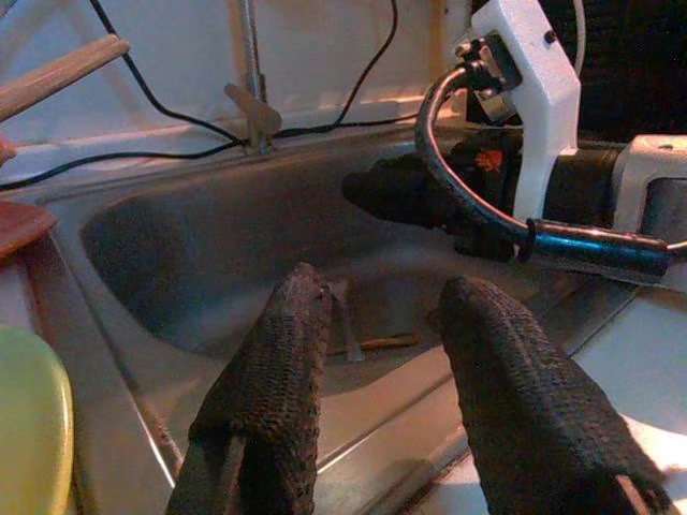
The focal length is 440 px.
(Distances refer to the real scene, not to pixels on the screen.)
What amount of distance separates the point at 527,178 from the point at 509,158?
0.051 ft

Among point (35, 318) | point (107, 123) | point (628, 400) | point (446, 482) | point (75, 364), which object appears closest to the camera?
point (446, 482)

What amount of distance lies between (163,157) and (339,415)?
1.434 ft

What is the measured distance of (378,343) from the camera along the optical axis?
462 mm

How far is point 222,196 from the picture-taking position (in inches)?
17.91

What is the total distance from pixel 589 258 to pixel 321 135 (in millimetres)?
484

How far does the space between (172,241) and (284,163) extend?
156mm

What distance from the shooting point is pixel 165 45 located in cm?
46.0

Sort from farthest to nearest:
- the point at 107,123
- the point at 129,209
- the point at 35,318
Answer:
the point at 107,123, the point at 129,209, the point at 35,318

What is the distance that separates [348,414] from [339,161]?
1.424 feet

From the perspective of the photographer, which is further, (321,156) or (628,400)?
(321,156)

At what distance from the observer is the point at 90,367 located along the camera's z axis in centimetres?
16.4

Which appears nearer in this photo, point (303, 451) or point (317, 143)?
point (303, 451)

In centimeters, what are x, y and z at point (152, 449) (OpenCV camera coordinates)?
(-5.8, 5.5, 12.7)

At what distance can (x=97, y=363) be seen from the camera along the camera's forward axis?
0.166m

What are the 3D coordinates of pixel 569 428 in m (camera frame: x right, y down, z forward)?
(0.030, 0.022, 0.057)

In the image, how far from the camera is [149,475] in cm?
11.7

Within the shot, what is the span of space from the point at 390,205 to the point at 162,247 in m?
0.281

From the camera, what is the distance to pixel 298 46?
0.561 m

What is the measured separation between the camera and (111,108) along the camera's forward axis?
0.455m

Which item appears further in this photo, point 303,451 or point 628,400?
point 628,400

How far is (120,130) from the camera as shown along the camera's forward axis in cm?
46.7

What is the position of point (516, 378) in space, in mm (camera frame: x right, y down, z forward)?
(26, 18, 65)
